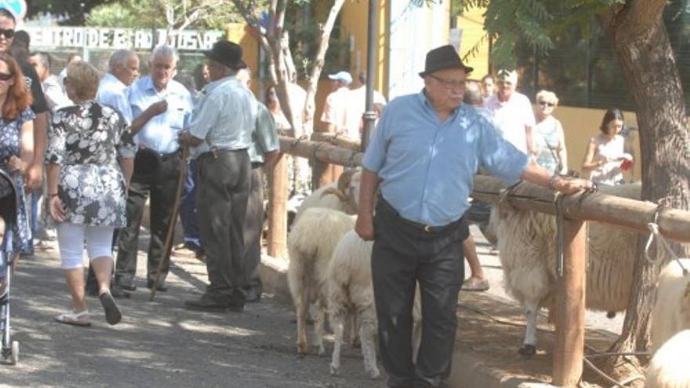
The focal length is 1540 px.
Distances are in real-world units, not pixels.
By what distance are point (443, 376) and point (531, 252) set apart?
58.7 inches

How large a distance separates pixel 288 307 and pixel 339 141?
167 centimetres

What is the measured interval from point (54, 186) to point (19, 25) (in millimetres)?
4343

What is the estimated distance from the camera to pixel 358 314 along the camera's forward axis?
9.38 meters

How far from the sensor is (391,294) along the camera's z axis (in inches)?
309

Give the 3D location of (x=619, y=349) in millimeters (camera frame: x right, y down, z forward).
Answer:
(1474, 837, 8250)

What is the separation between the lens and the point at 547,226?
9023mm

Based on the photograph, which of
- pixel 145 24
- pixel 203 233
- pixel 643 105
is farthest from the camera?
pixel 145 24

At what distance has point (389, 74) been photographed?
882 inches

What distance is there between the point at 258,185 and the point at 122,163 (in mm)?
1907

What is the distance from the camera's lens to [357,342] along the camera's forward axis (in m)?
10.1

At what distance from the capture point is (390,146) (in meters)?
7.78

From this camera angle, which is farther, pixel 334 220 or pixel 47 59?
pixel 47 59

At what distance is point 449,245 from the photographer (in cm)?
777

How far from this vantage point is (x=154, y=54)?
13.1 m

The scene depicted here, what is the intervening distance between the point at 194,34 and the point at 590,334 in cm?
2634

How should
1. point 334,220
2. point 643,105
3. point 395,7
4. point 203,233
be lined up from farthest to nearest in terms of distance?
point 395,7 > point 203,233 > point 334,220 > point 643,105

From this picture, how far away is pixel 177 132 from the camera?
12.9 meters

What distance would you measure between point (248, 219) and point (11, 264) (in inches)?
145

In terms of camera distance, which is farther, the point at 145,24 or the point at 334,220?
the point at 145,24

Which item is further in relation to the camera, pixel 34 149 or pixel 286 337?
pixel 286 337

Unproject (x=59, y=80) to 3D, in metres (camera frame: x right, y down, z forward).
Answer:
(-3.44, -1.37, 18.58)

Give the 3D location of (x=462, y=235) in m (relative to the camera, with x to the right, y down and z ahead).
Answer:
(0.60, 0.21, 7.83)
